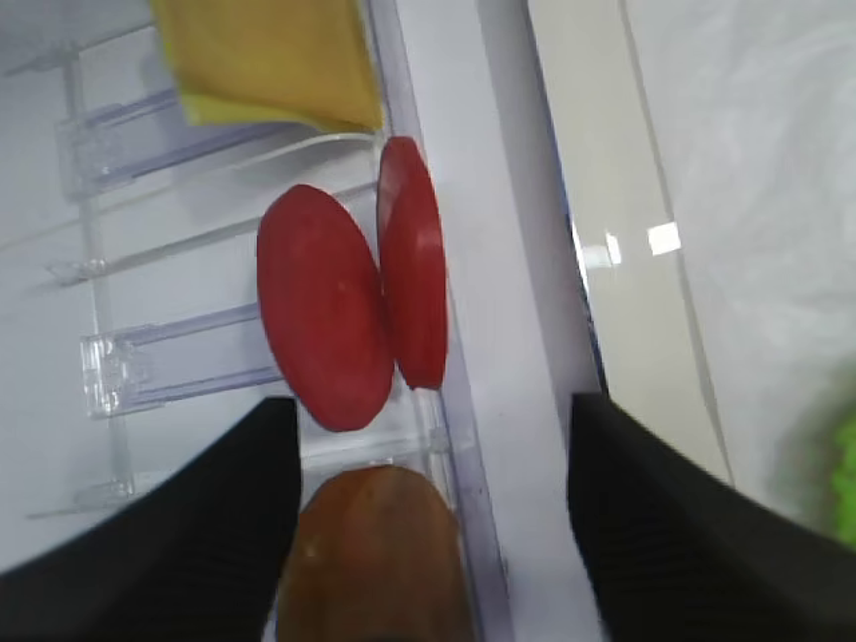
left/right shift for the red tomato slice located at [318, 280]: left 36 mm
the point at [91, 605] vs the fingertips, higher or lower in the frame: lower
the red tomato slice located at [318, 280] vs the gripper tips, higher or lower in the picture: higher
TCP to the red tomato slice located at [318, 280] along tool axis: 99 mm
